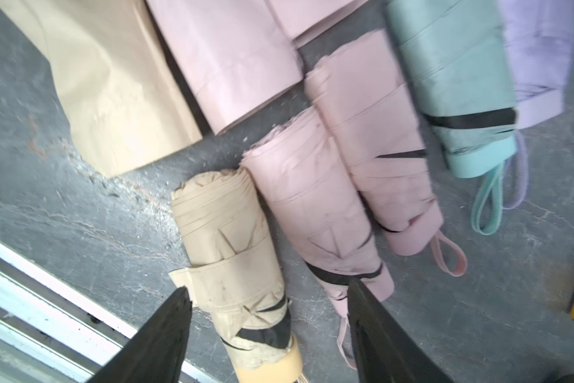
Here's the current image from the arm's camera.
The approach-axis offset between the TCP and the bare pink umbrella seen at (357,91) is 9.3 cm.
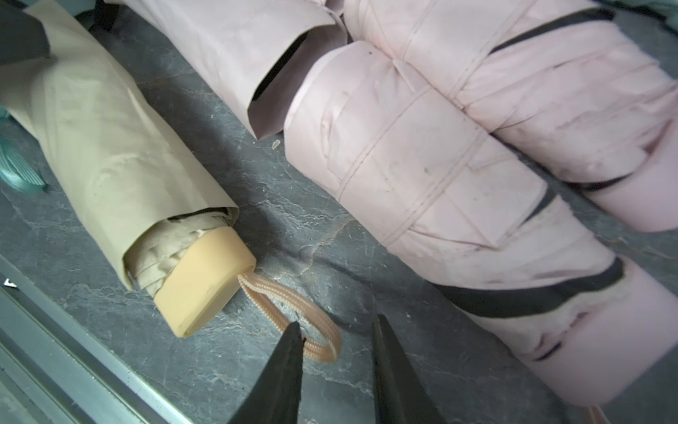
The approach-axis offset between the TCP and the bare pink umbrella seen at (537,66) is 4.1 cm.
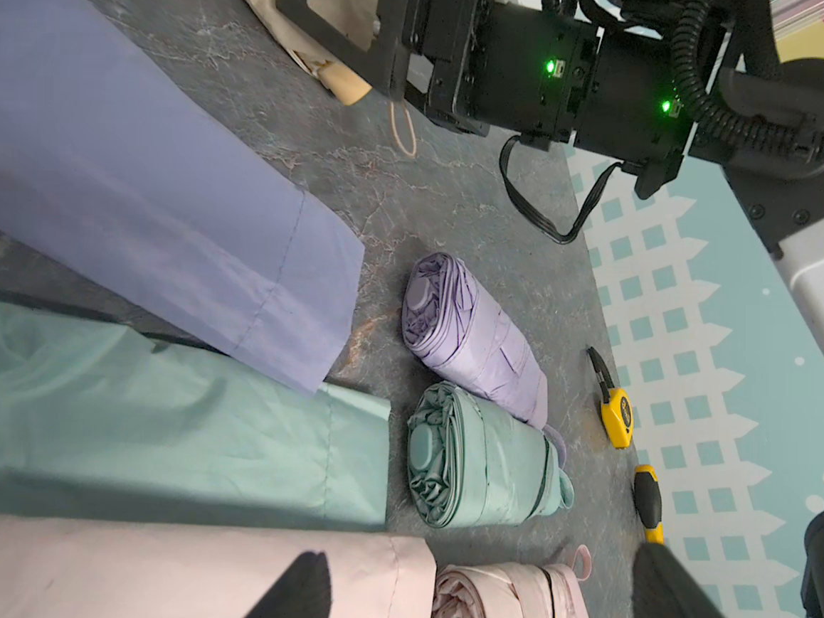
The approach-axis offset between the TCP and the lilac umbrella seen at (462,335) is 19.0 cm.
